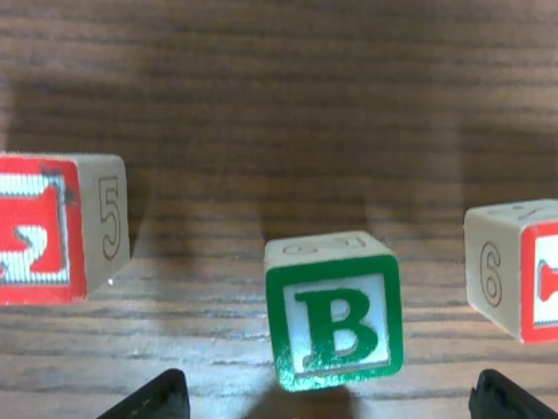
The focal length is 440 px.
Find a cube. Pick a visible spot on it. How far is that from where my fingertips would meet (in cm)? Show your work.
Where the fingertips would meet: at (322, 395), depth ≈ 9.5 cm
Cube: at (22, 213), depth ≈ 8.5 cm
Forward = object depth - fingertip depth = 8.5 - 9.5 = -1.0 cm
Right of the fingertips ≈ -5.9 cm
Down from the fingertips ≈ -3.9 cm
Total distance = sqrt(forward^2 + right^2 + down^2) = sqrt((-1.0)^2 + (-5.9)^2 + (-3.9)^2) = 7.1 cm
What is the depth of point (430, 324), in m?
0.135
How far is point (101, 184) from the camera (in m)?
0.096
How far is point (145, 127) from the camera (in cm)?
11.4
